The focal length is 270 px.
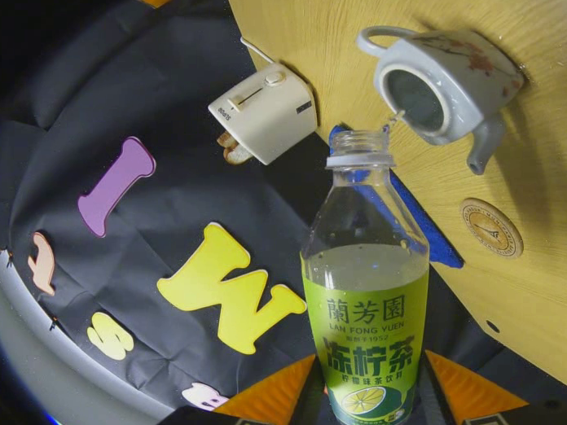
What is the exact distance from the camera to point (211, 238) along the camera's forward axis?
0.628 metres

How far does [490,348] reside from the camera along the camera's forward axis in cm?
55.0

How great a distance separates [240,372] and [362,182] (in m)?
0.820

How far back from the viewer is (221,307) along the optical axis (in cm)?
63.9

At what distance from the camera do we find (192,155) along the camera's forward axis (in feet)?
2.084

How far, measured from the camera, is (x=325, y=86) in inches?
14.32

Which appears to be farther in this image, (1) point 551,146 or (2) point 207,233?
(2) point 207,233

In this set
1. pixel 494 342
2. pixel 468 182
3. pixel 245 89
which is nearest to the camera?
pixel 468 182

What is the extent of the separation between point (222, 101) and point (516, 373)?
112.8 centimetres

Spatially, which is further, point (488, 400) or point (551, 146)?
point (551, 146)

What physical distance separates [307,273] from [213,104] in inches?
15.26

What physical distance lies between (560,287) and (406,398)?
8.83 inches

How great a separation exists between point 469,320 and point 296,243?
1.985 ft

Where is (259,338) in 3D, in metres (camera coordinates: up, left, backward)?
(-0.380, 0.088, -0.642)

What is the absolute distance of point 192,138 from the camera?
63.8 cm

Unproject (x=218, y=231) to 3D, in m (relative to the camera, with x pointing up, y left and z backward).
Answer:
(-0.047, 0.160, -0.624)

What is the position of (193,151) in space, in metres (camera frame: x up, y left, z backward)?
(0.182, 0.241, -0.636)

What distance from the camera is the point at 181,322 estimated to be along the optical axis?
67.3cm

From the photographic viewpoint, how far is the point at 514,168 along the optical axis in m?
0.139

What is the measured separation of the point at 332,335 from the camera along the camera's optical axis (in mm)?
92

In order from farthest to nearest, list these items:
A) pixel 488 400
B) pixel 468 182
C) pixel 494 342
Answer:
pixel 494 342 → pixel 468 182 → pixel 488 400

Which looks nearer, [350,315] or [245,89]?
[350,315]

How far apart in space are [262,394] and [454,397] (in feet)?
0.264
